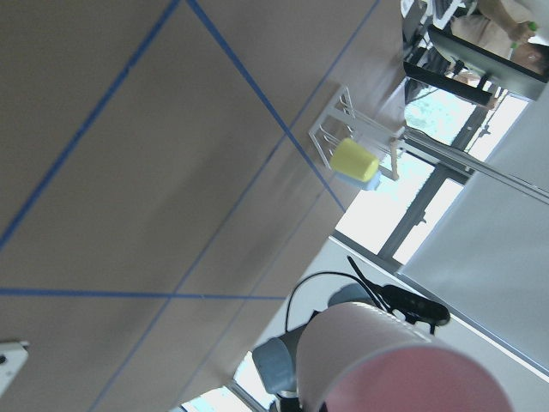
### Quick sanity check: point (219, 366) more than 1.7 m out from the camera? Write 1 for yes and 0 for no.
0

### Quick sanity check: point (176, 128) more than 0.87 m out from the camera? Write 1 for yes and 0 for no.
0

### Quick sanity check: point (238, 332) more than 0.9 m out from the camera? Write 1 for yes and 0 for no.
1

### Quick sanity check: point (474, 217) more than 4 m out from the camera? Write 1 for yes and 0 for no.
0

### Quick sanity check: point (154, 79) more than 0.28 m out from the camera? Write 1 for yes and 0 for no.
1

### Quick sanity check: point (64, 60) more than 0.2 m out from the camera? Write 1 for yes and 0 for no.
1

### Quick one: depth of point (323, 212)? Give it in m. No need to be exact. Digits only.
1.3

